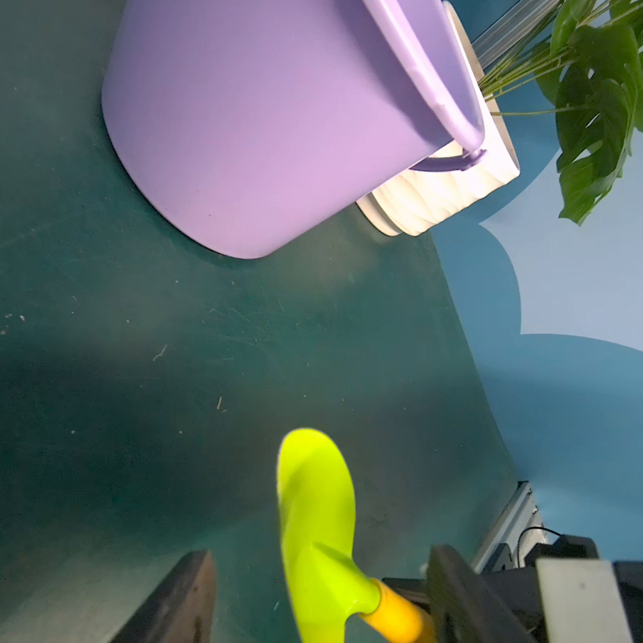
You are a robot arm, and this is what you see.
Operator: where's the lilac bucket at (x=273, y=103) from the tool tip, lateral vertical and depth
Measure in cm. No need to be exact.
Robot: left by 2, up by 10, forward by 13
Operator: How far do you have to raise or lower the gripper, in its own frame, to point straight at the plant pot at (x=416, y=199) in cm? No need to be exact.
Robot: up by 3
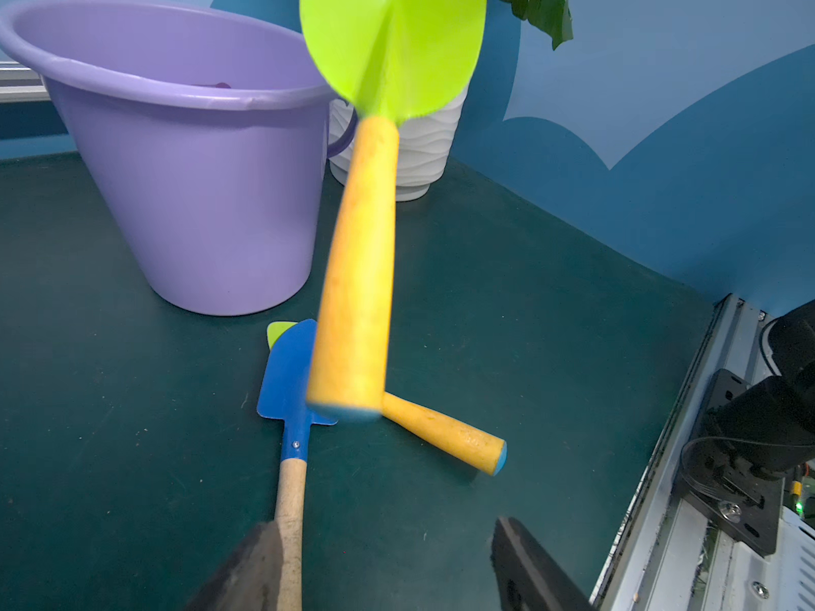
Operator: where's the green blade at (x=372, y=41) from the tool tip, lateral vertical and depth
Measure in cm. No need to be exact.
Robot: left by 1, up by 12, forward by 9
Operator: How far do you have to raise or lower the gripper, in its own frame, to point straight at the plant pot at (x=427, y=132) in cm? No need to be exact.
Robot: up by 10
